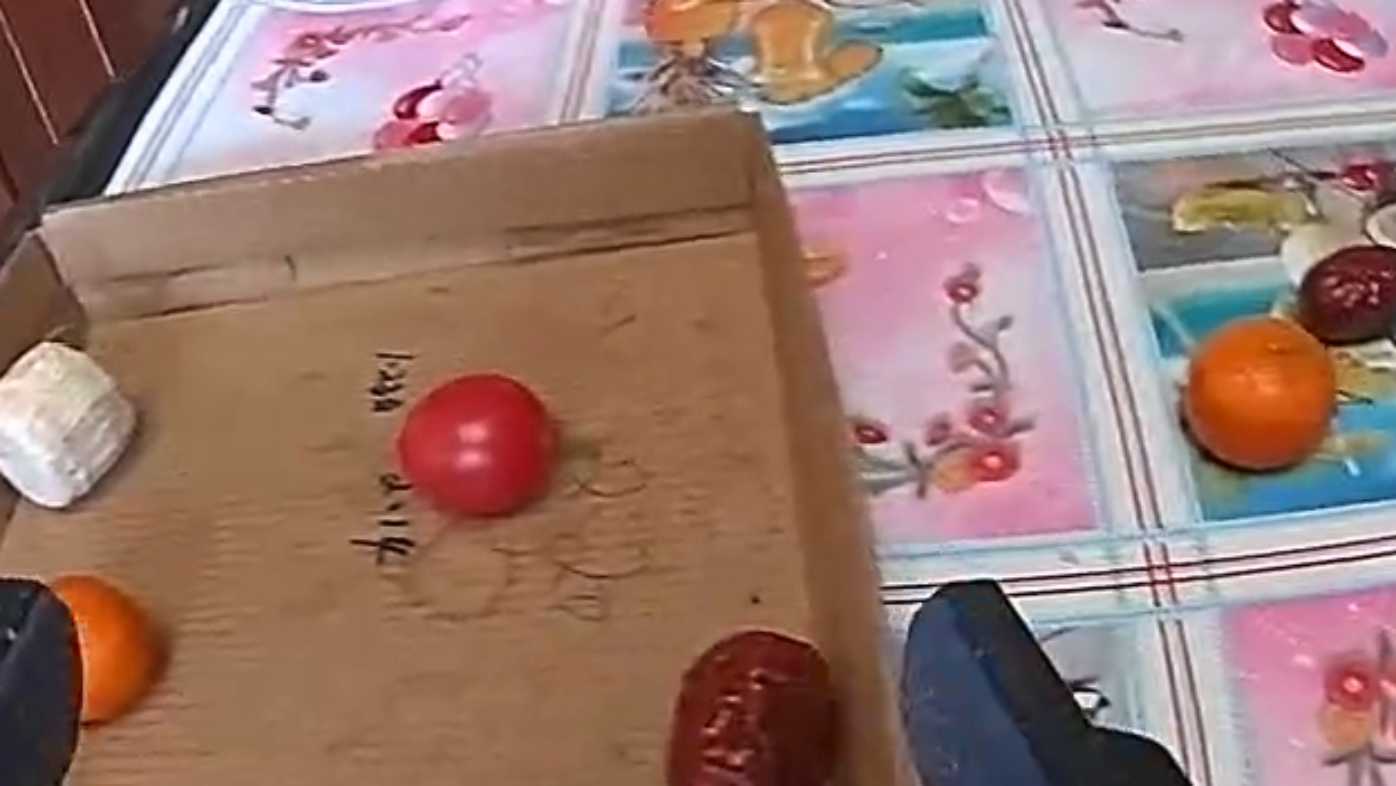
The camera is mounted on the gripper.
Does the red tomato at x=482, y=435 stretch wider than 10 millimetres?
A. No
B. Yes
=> B
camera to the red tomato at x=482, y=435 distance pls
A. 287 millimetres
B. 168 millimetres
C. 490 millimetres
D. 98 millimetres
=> A
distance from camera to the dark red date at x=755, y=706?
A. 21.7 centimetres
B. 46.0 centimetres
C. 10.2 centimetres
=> A
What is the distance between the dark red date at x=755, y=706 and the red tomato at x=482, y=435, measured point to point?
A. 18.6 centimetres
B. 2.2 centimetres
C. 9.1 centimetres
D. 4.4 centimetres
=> C
